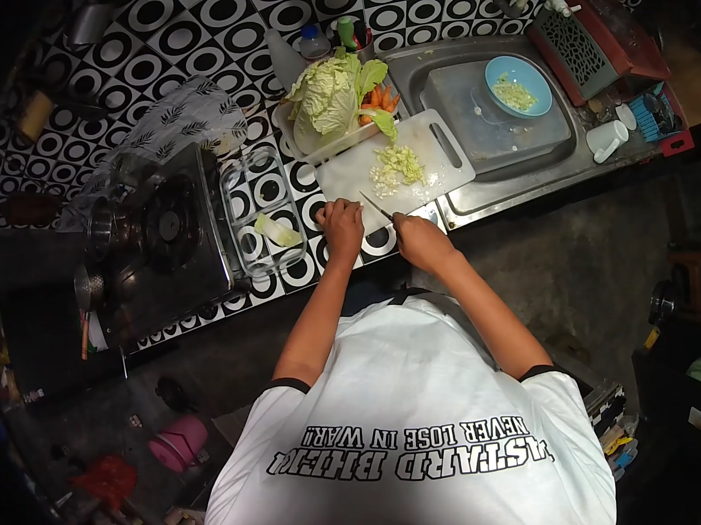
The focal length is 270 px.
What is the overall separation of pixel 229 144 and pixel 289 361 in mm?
581

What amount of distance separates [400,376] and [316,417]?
0.110 metres

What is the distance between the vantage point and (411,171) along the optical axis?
1.801ft

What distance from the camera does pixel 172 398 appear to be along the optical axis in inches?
61.53

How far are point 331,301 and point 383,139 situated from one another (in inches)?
14.81

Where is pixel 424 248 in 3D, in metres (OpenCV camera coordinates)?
(0.113, -0.021, 0.401)

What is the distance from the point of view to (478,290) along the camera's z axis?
36.2 cm

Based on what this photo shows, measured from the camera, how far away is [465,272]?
1.231ft

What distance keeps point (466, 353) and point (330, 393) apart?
0.177 m

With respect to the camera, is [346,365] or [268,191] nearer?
[346,365]

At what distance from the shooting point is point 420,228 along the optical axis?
41.0 cm

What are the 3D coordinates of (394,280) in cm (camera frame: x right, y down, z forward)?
(22.4, 9.4, 136.0)

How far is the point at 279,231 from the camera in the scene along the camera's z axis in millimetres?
612

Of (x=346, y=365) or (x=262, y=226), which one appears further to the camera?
(x=262, y=226)

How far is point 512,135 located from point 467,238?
88.2 cm

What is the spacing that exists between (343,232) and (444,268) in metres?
0.211

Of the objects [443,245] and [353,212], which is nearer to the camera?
[443,245]

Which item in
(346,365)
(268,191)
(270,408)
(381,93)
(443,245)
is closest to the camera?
(270,408)

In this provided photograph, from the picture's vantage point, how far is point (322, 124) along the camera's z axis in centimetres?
42.9

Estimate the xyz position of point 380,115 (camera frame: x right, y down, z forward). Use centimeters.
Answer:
(5.3, -29.2, 47.5)

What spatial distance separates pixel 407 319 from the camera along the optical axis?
1.369ft

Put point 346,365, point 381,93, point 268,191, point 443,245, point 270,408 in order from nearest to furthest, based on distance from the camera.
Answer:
point 270,408 → point 346,365 → point 443,245 → point 381,93 → point 268,191

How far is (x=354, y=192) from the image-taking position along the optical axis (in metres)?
0.587
